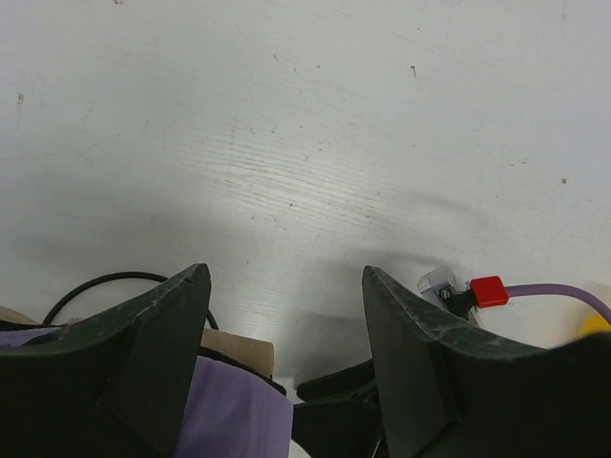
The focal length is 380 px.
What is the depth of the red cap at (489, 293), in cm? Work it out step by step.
Actual size ≈ 1.9 cm
Opposite edges: (487, 277), (491, 305)
Size in the image = √((491 − 487)² + (305 − 277)²) = 28 px
Distance = focal length × actual size / size in the image = 380 × 1.9 / 28 = 25.8 cm
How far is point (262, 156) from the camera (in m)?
0.314
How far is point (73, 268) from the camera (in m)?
0.289
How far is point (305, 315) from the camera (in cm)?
34.0
